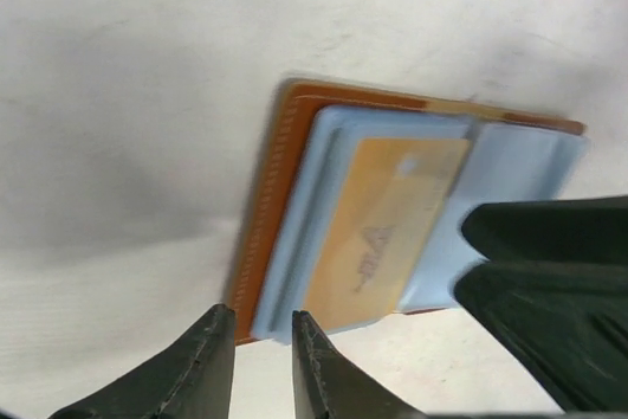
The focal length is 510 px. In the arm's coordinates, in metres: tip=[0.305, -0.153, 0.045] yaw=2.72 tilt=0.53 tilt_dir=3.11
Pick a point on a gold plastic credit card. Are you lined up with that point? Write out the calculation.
Gold plastic credit card: pixel (405, 168)
Going straight down, the gripper lands at: (210, 245)
Gap right in the picture ~ 0.070 m
Gap up in the picture ~ 0.017 m
Picture right, in the arm's axes = (cos(yaw), sin(yaw)) = (cos(2.72), sin(2.72)) = (-0.912, 0.409)
Picture up, in the arm's axes = (-sin(yaw), cos(yaw)) = (-0.409, -0.912)
Move = gap right * picture right + gap up * picture up = 0.070 * (-0.912, 0.409) + 0.017 * (-0.409, -0.912) = (-0.071, 0.013) m
New position = tip + move = (0.305, -0.153) + (-0.071, 0.013) = (0.234, -0.140) m
Distance to move = sqrt((-0.071)**2 + 0.013**2) = 0.072 m
Lined up (within 0.02 m)? 0.072 >= 0.02, so no
